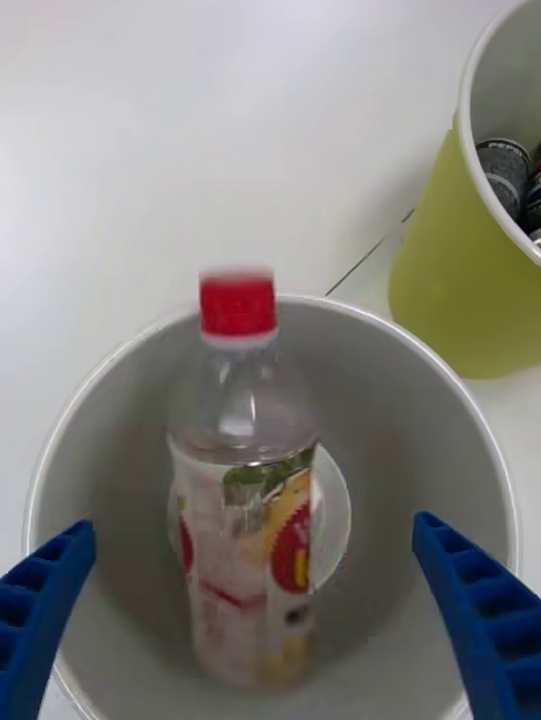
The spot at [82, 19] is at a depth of 55 cm.
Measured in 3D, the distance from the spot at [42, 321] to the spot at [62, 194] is 13 cm.
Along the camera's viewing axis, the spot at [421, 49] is 56 cm out.
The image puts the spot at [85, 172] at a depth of 50 cm.
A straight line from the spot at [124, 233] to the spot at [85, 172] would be 8 cm long.
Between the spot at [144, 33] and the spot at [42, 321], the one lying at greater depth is the spot at [144, 33].
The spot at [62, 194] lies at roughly 49 cm from the camera.
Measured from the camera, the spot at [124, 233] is 48 cm away.
